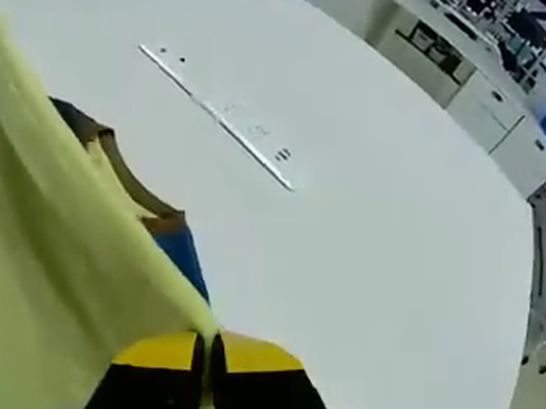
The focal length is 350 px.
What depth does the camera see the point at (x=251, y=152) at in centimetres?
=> 40
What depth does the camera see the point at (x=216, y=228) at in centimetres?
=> 32
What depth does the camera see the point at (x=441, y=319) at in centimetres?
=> 38
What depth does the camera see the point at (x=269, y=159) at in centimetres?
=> 40
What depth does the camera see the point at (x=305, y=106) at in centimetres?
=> 50
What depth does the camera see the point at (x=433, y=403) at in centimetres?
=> 31
